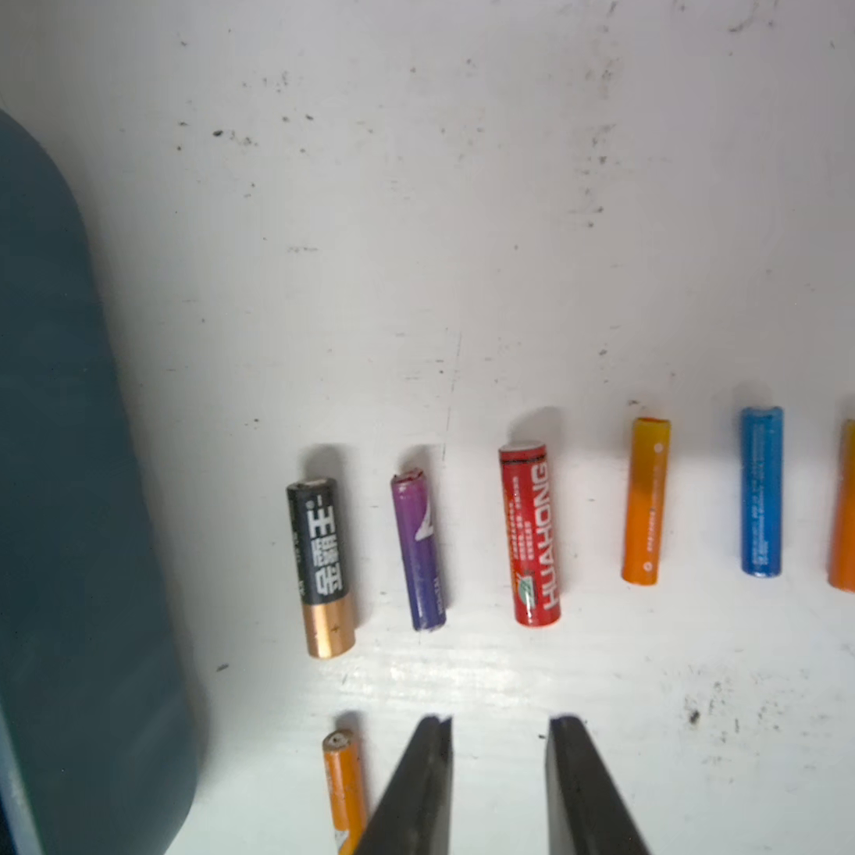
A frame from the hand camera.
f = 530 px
> hmm, the dark blue battery @ (x=758, y=418)... left of my hand or right?
right
> My fingers vs the red battery @ (x=523, y=457): how far apart, left to right? In centimeters, please.
right by 0.9 cm
> how should the end effector move to reach the slim orange battery @ (x=341, y=747), relative to itself
In centimeters, please.
left by 4.5 cm; down by 6.0 cm; forward by 4.3 cm
> How much further along its pointing direction must the tool tip go to reach the level of the red battery @ (x=523, y=457)? In centimeters, please.
about 5.9 cm
> Suppose you drive the end effector forward by 5 cm. Would you still come up short of the dark blue battery @ (x=758, y=418)? Yes or no?
yes
